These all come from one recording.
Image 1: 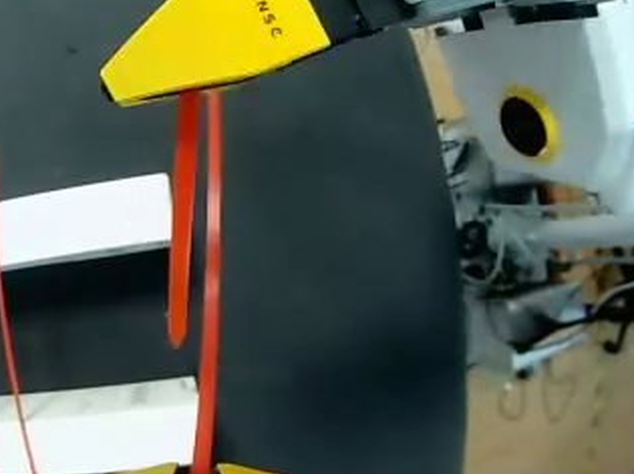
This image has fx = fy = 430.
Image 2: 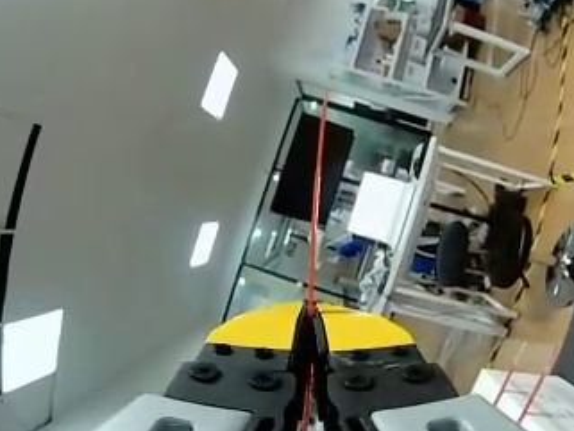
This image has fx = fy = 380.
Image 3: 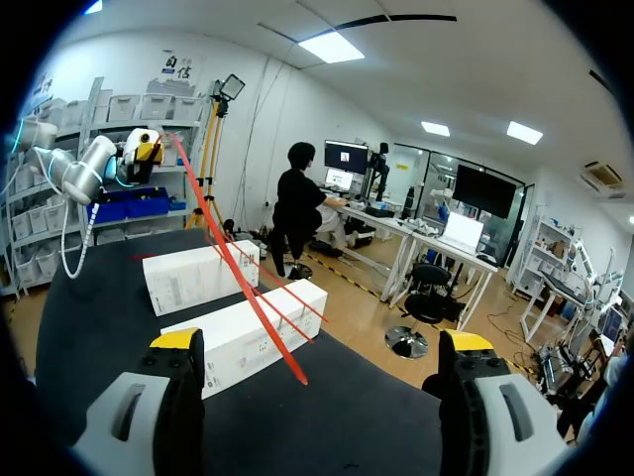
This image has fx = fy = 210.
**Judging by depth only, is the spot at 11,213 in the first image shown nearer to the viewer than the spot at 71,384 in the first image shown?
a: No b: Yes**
b: Yes

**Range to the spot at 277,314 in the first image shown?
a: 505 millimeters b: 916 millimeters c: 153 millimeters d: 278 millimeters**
a: 505 millimeters

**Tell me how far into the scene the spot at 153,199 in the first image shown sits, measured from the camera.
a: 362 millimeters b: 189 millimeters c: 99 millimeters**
a: 362 millimeters

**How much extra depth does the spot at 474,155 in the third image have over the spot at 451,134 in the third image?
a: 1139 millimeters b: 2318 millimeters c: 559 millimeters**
c: 559 millimeters

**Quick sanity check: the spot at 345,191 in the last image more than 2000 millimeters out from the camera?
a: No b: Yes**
b: Yes

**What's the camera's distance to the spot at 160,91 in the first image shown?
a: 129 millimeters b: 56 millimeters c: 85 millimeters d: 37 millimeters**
c: 85 millimeters

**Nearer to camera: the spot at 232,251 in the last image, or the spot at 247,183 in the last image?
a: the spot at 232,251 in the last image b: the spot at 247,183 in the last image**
a: the spot at 232,251 in the last image

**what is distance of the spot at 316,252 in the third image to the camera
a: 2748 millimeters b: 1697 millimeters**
a: 2748 millimeters

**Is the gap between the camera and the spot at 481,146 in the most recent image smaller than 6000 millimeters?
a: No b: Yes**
b: Yes

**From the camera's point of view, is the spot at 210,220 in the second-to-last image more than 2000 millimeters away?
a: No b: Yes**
b: Yes

